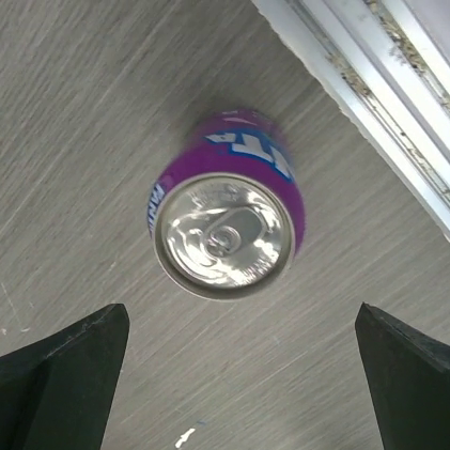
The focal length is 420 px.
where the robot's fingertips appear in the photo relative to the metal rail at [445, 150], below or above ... below
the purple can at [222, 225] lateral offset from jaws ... 0.7 cm to the left
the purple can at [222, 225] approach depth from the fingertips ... 2.9 cm
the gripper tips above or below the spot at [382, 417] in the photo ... above
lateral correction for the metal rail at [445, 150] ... 13.8 cm to the right
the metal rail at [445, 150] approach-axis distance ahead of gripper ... 16.0 cm
